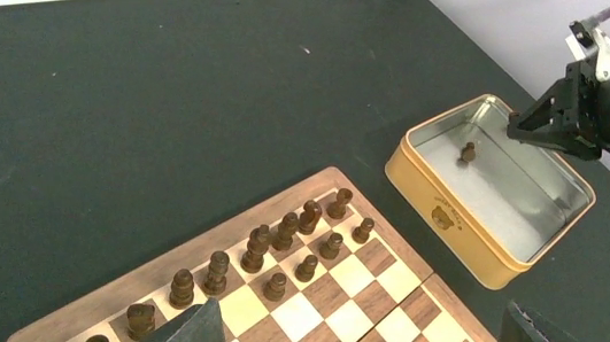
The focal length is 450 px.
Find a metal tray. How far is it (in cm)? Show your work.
Location: (520, 189)
Endpoints: (447, 115), (559, 231)
Size in the image = √((559 - 447)² + (231 - 115)²) = 161 px
Physical size ≈ 19.3 cm
Depth = focal length × physical size / size in the image = 450 × 19.3 / 161 = 53.9 cm
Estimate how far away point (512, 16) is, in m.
0.75
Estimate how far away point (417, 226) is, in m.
0.47
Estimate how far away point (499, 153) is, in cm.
58.5
